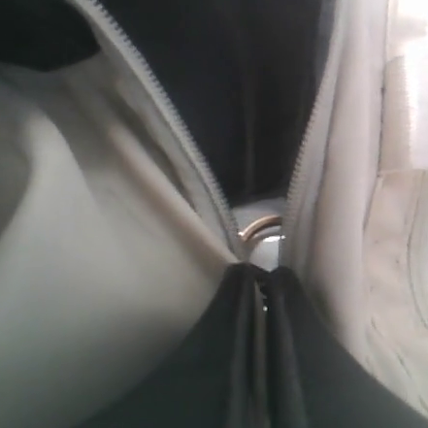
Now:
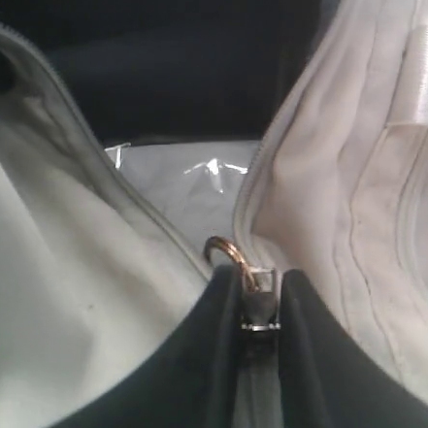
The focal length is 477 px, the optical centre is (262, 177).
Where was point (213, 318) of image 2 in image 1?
on the gripper
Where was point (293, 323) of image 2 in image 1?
on the gripper
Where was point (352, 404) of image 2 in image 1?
on the gripper
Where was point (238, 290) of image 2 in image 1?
on the gripper
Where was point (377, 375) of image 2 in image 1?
on the gripper
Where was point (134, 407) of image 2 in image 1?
on the gripper
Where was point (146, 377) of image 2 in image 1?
on the gripper
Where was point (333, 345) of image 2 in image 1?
on the gripper
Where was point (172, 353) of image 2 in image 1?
on the gripper
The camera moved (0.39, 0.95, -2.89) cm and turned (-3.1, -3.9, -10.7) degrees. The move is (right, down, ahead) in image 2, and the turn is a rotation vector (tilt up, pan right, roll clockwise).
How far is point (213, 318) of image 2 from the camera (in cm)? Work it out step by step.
Same point in image 1: it moves with the camera, so can't triangulate
Estimated depth ~ 9.0 cm
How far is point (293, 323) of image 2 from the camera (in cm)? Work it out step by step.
Same point in image 1: it moves with the camera, so can't triangulate
Estimated depth ~ 9.4 cm
